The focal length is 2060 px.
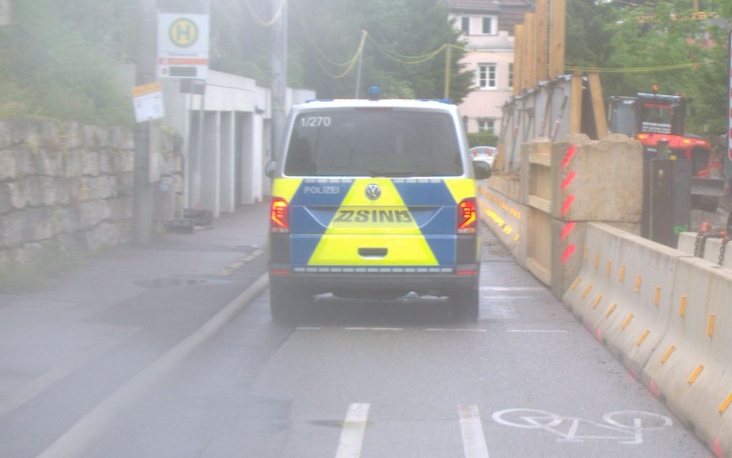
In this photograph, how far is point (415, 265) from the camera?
17.0 m

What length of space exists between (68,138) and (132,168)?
5207 millimetres

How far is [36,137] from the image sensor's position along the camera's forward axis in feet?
74.1

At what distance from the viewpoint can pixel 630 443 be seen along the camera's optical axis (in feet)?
33.8

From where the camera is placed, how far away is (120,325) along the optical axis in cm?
1582

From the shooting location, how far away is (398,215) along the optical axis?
62.9 ft

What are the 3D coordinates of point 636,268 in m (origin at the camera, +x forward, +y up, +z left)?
(15.85, -0.30, -2.07)

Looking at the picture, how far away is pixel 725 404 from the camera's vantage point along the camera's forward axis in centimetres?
1077

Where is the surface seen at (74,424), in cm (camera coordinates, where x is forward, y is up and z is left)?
(1031, -97, 146)

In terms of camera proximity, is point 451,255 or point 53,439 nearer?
point 53,439

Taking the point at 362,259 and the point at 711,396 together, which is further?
the point at 362,259

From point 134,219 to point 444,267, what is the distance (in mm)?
12023

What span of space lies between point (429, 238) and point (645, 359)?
11.1 ft

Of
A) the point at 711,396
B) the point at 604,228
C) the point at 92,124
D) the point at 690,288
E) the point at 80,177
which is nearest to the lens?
the point at 711,396

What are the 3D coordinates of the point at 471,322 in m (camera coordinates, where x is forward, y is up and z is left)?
(17.21, -0.77, -0.88)

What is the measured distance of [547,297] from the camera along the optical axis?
20592 mm

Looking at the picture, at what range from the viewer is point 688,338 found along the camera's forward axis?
42.5ft

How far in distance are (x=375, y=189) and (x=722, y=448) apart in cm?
675

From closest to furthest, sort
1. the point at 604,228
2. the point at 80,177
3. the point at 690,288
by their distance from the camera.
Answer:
the point at 690,288
the point at 604,228
the point at 80,177

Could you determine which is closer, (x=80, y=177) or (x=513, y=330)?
(x=513, y=330)

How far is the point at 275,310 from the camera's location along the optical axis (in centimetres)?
1893

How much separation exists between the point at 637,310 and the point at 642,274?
39 centimetres

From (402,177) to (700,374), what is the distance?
5337 mm
